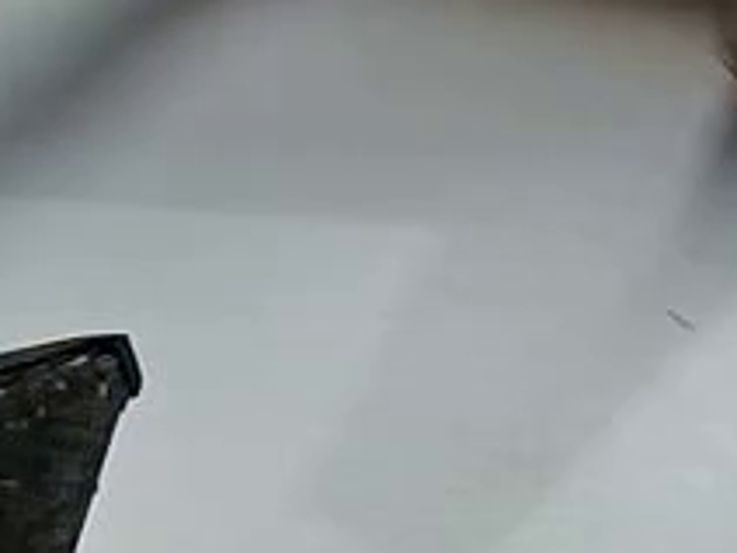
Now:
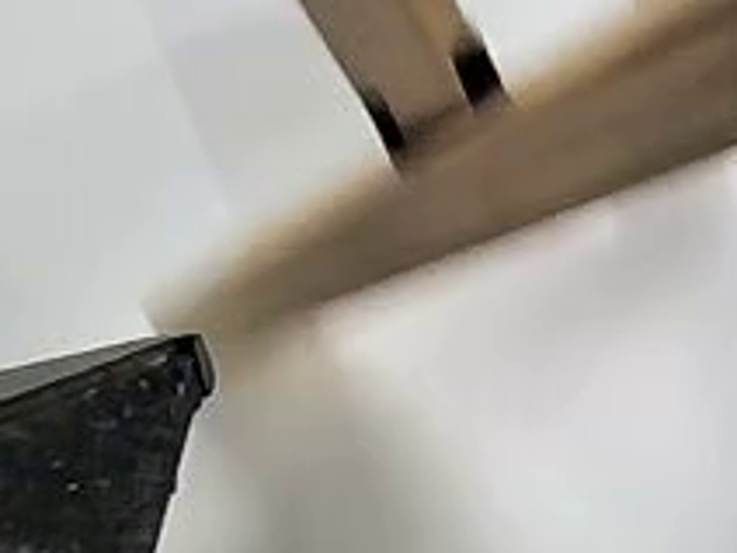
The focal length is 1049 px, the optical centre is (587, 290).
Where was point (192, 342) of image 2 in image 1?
on the gripper
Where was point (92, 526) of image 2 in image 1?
on the gripper
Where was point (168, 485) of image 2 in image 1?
on the gripper
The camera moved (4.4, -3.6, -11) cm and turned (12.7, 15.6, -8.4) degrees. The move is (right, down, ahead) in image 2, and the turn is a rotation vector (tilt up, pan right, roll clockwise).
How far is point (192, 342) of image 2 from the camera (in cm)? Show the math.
Match in image 1: it moves with the camera, so can't triangulate
Depth ≈ 10.0 cm
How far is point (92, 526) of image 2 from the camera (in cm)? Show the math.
Match in image 1: it moves with the camera, so can't triangulate
Depth ≈ 8.1 cm
